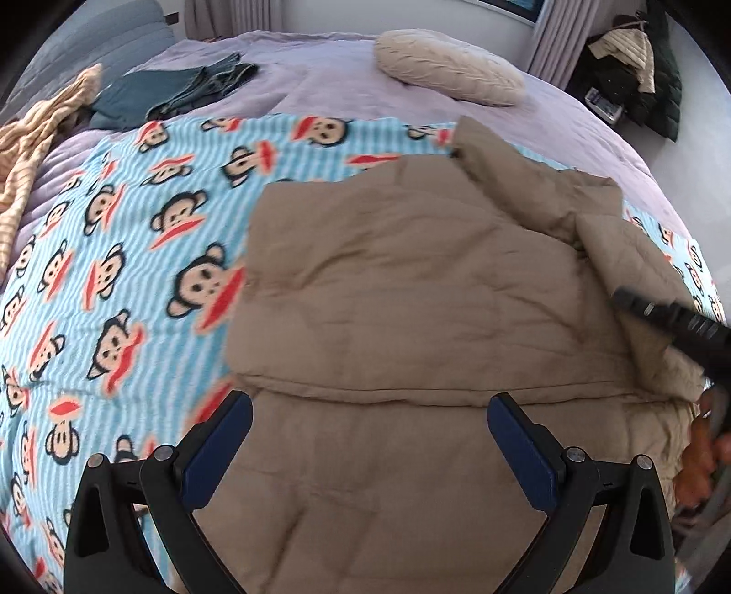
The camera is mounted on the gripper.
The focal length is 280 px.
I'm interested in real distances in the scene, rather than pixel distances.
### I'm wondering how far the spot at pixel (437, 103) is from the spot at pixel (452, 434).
52 cm

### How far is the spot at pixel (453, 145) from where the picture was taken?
25 cm

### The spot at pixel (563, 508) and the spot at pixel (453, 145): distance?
31 cm

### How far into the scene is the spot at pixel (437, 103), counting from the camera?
40 cm

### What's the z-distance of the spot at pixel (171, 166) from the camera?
27 cm

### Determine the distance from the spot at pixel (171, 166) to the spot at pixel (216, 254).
19 cm

